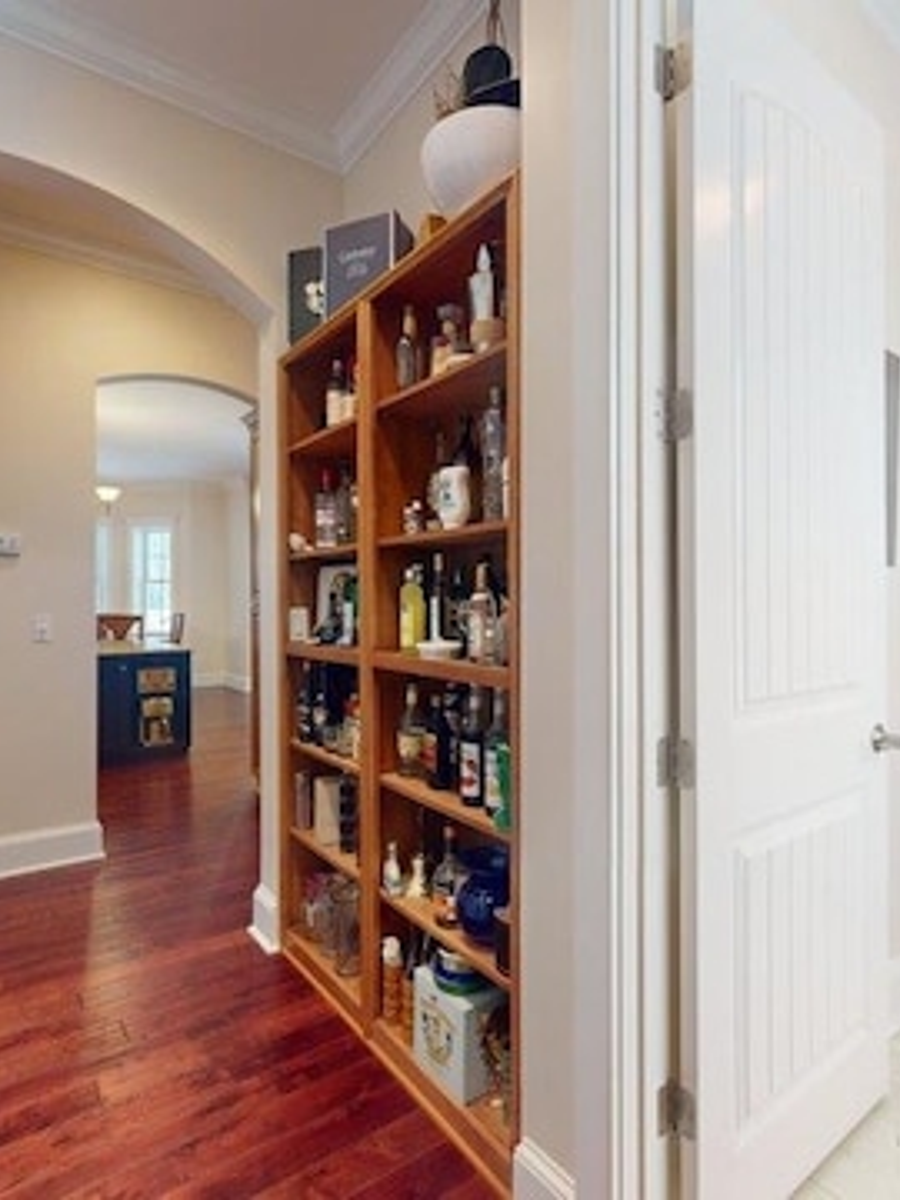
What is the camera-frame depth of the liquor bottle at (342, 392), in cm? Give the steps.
Edge pixels: (340, 358), (340, 424)
True span parallel to the image plane ≈ 19.9 cm
Span in the image = 424 − 358 = 66 px
Focal length ≈ 770 px
Distance from the camera = focal length × true span / span in the image = 770 × 19.9 / 66 = 232.2 cm
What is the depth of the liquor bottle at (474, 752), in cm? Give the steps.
Edge pixels: (473, 685), (470, 804)
True span parallel to the image plane ≈ 27.5 cm
Span in the image = √((473 − 470)² + (804 − 685)²) = 119 px
Distance from the camera = focal length × true span / span in the image = 770 × 27.5 / 119 = 177.9 cm
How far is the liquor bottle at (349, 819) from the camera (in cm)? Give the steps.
Edge pixels: (348, 777), (348, 853)
True span parallel to the image plane ≈ 23.8 cm
Span in the image = 853 − 777 = 76 px
Distance from the camera = focal length × true span / span in the image = 770 × 23.8 / 76 = 241.1 cm
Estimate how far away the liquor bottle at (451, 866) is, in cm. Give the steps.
Edge pixels: (453, 826), (440, 898)
True span parallel to the image plane ≈ 18.9 cm
Span in the image = √((453 − 440)² + (898 − 826)²) = 73 px
Distance from the camera = focal length × true span / span in the image = 770 × 18.9 / 73 = 199.4 cm
